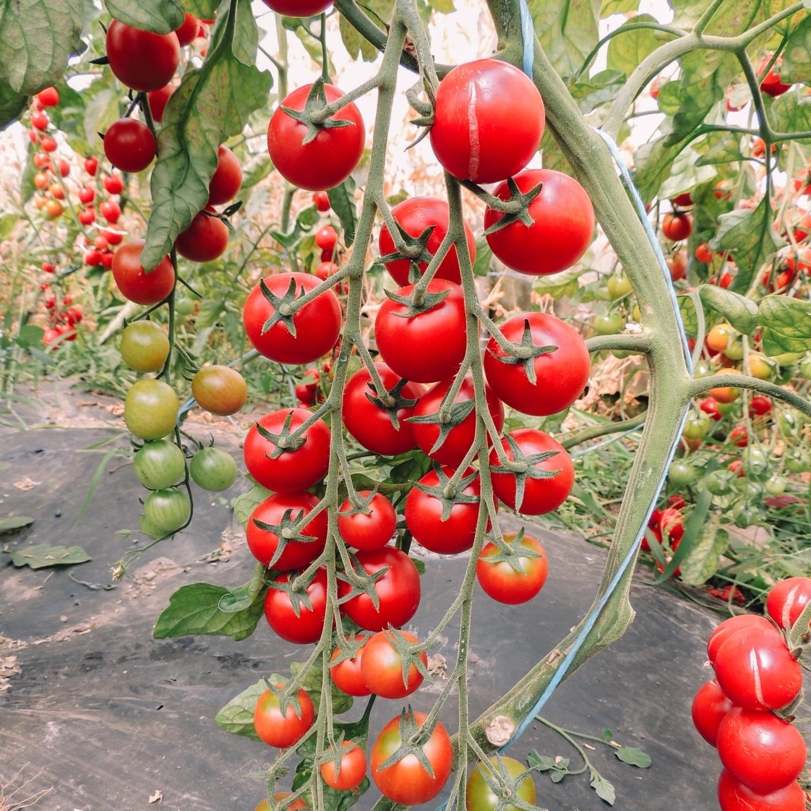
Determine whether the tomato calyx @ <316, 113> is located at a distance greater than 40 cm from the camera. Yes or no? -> no
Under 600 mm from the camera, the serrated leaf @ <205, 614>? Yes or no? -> yes
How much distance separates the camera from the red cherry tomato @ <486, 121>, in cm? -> Approximately 18.8 cm.
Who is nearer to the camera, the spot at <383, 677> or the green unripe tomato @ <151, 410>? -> The spot at <383, 677>, I think.
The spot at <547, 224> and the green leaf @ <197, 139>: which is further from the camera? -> My answer is the green leaf @ <197, 139>.
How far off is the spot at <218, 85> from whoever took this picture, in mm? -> About 267 mm from the camera.
